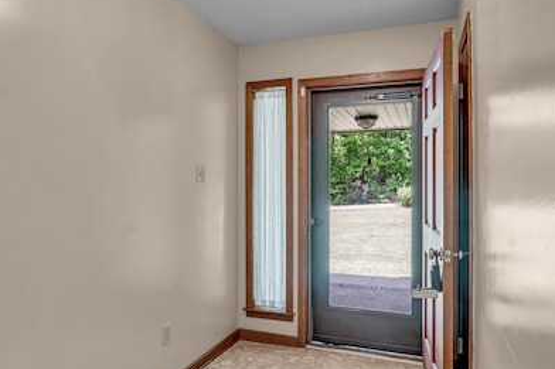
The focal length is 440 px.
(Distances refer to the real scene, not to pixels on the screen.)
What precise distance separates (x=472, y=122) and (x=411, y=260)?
5.11 ft

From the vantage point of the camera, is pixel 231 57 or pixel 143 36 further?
pixel 231 57

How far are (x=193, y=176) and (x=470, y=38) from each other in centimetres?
177

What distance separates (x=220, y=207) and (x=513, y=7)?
2.42m

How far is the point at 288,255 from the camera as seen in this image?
11.1 ft

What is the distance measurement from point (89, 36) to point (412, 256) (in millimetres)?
2576

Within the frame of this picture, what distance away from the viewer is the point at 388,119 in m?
3.56

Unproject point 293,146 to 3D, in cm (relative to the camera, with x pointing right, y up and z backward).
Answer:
(12, 29, -341)

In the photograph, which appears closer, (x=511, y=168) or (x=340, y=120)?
(x=511, y=168)

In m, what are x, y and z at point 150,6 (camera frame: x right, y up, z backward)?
(-0.71, 0.99, -2.51)

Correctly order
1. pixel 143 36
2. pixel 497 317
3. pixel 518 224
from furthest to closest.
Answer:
pixel 143 36 > pixel 497 317 > pixel 518 224

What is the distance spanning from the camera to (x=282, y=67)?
137 inches

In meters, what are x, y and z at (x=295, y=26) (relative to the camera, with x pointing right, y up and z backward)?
(0.12, 1.11, -3.18)

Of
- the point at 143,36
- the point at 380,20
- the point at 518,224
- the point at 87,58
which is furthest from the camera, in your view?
the point at 380,20

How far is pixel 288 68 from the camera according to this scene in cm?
347

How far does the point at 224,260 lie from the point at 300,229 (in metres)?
0.63

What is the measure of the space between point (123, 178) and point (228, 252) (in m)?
1.32

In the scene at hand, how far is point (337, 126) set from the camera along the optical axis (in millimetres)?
3602

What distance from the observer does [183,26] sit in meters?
2.83

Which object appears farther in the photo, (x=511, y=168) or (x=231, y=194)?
(x=231, y=194)

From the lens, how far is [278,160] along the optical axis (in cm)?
351

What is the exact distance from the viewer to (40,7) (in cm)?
180

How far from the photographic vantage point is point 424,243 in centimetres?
290
